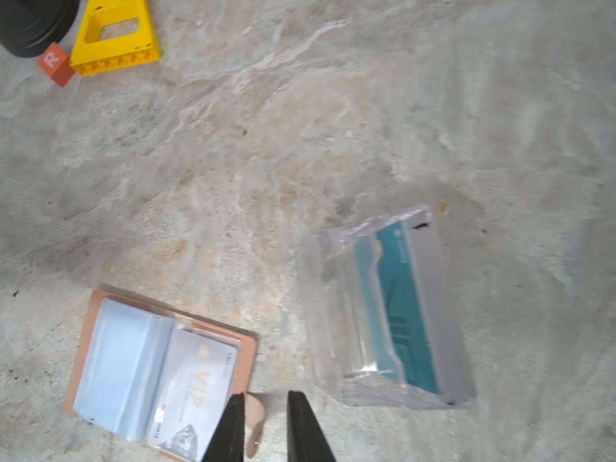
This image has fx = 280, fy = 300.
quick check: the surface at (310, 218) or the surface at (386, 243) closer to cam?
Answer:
The surface at (386, 243) is closer to the camera.
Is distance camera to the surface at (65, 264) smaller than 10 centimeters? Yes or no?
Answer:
No.
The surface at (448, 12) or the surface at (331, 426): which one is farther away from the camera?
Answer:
The surface at (448, 12) lies farther out.
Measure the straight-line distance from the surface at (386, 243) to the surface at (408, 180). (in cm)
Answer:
Around 8 centimeters.
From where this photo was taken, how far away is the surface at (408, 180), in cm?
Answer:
The depth is 25 centimeters.
